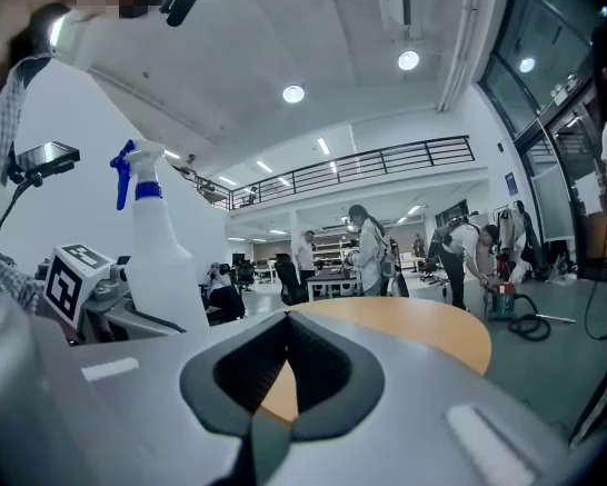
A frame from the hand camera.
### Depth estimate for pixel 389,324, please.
~0.6 m

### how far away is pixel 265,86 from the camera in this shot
~3.0 m

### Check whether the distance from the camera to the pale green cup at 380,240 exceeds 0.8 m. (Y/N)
I don't see any pale green cup in this image.

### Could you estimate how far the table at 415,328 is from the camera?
~0.5 m

